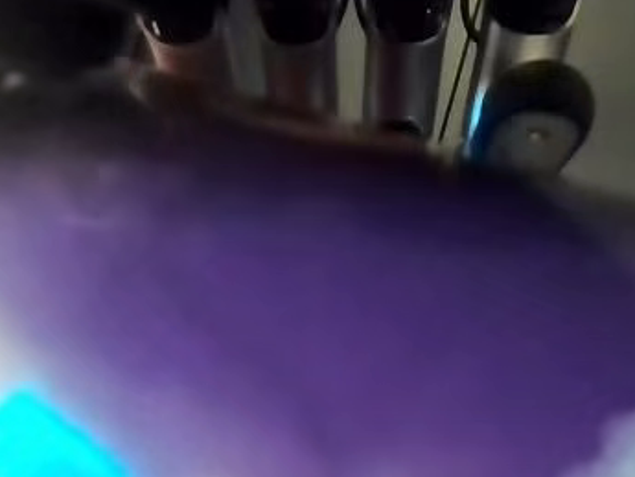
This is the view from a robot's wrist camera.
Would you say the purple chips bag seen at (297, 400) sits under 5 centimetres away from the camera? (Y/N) N
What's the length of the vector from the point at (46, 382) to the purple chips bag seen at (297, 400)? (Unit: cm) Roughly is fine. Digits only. 3
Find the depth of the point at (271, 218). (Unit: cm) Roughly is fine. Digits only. 7
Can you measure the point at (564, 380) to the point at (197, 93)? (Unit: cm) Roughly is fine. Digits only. 6
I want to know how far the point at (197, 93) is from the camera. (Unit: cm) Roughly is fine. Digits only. 8
